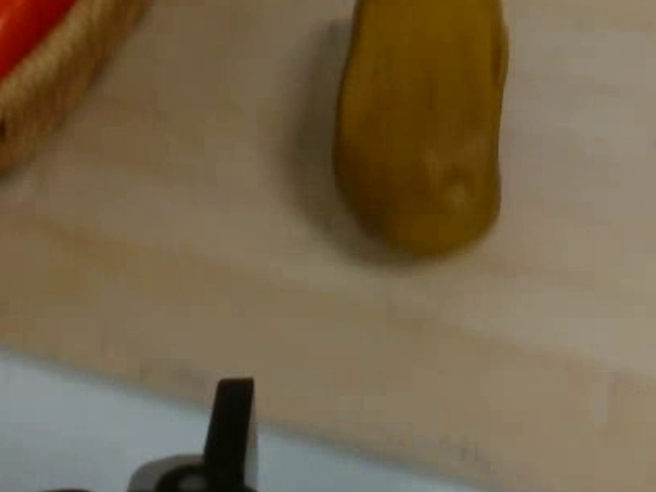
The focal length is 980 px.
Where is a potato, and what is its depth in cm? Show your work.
Position in the image: (422, 104)
Edges: (337, 106), (501, 115)
Apparent size = √((501 − 337)² + (115 − 106)²) = 164 px
Real size ≈ 4.9 cm
Depth = focal length × real size ÷ apparent size = 980 × 4.9 ÷ 164 = 29.3 cm
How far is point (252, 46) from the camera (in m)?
0.338
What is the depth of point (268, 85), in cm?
33.4
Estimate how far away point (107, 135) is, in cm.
32.5
